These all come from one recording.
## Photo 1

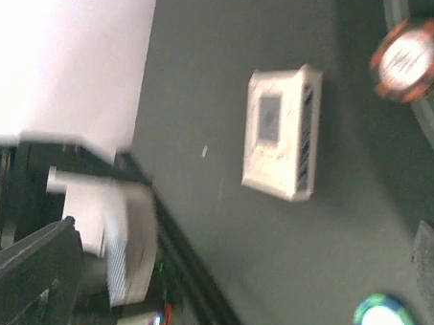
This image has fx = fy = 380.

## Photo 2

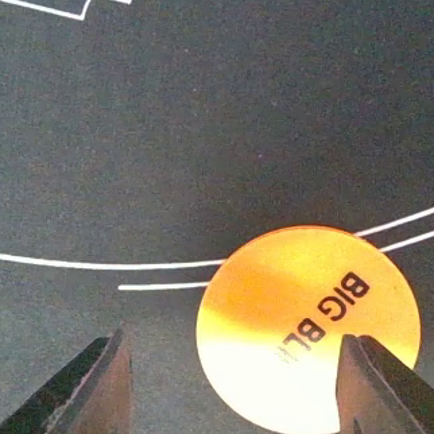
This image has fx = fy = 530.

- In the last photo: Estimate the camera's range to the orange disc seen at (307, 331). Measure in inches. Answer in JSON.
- {"value_in": 4.5}
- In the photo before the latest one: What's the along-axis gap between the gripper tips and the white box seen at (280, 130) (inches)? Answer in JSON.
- {"value_in": 6.9}
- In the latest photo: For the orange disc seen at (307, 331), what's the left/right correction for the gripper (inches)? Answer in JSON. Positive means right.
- {"right_in": 0.6}
